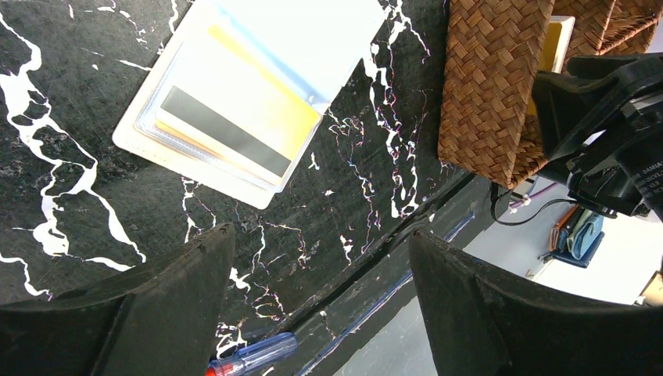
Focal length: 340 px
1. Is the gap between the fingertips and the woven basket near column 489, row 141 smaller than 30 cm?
yes
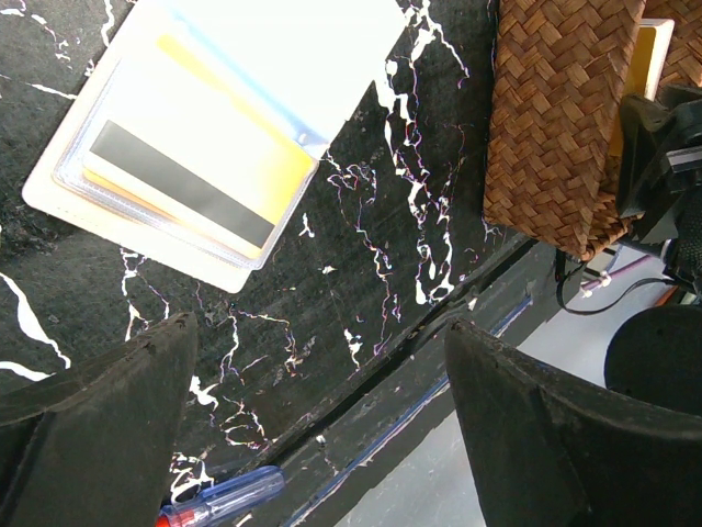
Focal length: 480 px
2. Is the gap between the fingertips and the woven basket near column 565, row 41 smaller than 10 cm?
no
